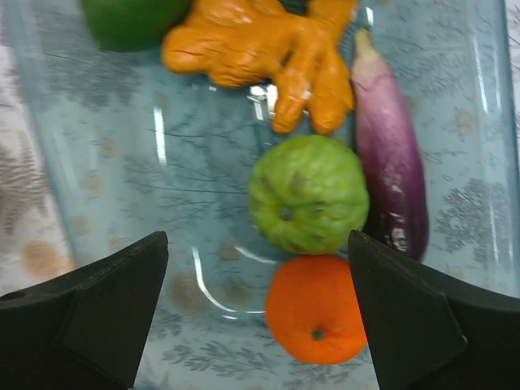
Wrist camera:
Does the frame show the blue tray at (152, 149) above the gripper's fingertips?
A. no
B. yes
B. yes
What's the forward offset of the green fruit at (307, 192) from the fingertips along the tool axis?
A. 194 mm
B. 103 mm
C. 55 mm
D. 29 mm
D. 29 mm
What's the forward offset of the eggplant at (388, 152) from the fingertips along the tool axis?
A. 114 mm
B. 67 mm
B. 67 mm
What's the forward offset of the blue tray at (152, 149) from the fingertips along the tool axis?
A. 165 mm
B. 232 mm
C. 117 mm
C. 117 mm
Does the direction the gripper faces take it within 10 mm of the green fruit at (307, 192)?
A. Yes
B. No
B. No
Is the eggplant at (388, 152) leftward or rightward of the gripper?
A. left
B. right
B. right
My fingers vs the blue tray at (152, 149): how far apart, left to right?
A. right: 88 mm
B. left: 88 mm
B. left: 88 mm
